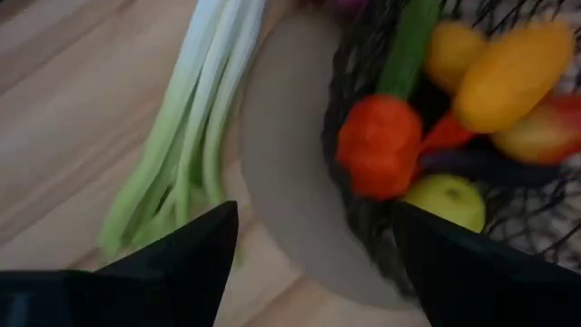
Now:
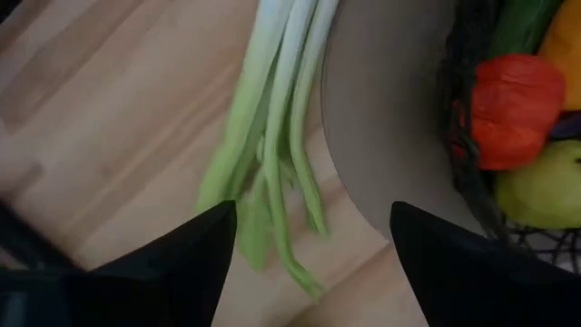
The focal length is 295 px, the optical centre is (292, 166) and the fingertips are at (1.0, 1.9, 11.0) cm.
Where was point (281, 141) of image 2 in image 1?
[194, 167]
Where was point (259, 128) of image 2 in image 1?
[176, 155]
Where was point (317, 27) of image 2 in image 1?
[231, 71]
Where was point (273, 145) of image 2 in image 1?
[185, 170]
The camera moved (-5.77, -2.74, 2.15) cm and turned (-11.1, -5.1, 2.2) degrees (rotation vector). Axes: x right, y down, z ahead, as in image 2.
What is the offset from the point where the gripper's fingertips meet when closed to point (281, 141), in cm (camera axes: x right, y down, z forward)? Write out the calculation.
Match in image 1: (194, 167)
Lens distortion: small
With the camera's turn undone = (194, 167) rotated by (11.1, 5.1, -2.2) degrees = (220, 113)
Shift in x = 220 - 281 = -61 px
Pixels from centre = 220 - 292 = -72 px
Depth = (focal length × move right - pixels from centre × move ahead) / shift = (295 × (-5.77) - (-72) × 2.15) / (-61) = (-1702.15 - (-154.8)) / (-61) = -1547.35 / (-61) = 25.4 cm
Right of the camera = (x - centre x) × depth / focal length = (281 - 292) × 25.4 / 295 = -0.9 cm
Down from the camera = (y - centre y) × depth / focal length = (141 - 166) × 25.4 / 295 = -2.2 cm
From the fingertips = (right, down, depth) - fingertips = (-0.9, -2.2, 25.4) - (1.0, 1.9, 11.0) = (-1.9, -4.1, 14.4) cm
Is that point where the fingertips would close? no
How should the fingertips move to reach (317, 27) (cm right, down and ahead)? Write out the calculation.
Match in image 1: (231, 71)
Lens distortion: small
With the camera's turn undone = (231, 71) rotated by (11.1, 5.1, -2.2) degrees = (249, 7)
Shift in x = 249 - 317 = -68 px
Pixels from centre = 249 - 292 = -43 px
Depth = (focal length × move right - pixels from centre × move ahead) / shift = (295 × (-5.77) - (-43) × 2.15) / (-68) = (-1702.15 - (-92.45)) / (-68) = -1609.7 / (-68) = 23.7 cm
Right of the camera = (x - centre x) × depth / focal length = (317 - 292) × 23.7 / 295 = 2.0 cm
Down from the camera = (y - centre y) × depth / focal length = (27 - 166) × 23.7 / 295 = -11.2 cm
From the fingertips = (right, down, depth) - fingertips = (2.0, -11.2, 23.7) - (1.0, 1.9, 11.0) = (1.0, -13.1, 12.7) cm
Is that point where the fingertips would close? no
